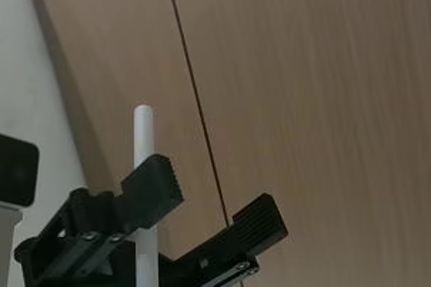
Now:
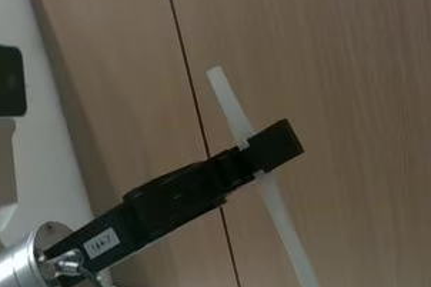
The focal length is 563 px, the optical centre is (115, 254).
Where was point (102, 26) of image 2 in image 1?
[105, 32]
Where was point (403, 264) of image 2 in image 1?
[407, 269]
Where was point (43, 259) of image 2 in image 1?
moved
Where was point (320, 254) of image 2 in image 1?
[324, 259]
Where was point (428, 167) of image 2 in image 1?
out of view
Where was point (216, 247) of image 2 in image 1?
hidden
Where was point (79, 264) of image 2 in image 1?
moved
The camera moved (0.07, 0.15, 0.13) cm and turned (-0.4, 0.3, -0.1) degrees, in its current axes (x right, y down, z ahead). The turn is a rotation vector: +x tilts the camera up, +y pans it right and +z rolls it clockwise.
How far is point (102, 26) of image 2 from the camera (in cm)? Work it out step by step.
Same point in image 1: (105, 32)
Lens distortion: small
Without the rotation = (105, 32) rotated by (0.4, -0.3, 0.1) degrees = (102, 27)
Parallax in y = 27 - 26 = 1 px, too small to triangulate
Depth ≈ 78.1 cm
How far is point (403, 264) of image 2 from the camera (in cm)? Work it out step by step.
Same point in image 1: (407, 269)
Lens distortion: small
Without the rotation = (407, 269) rotated by (0.4, -0.3, 0.1) degrees = (403, 266)
Parallax in y = 266 - 264 = 2 px, too small to triangulate
Depth ≈ 51.2 cm
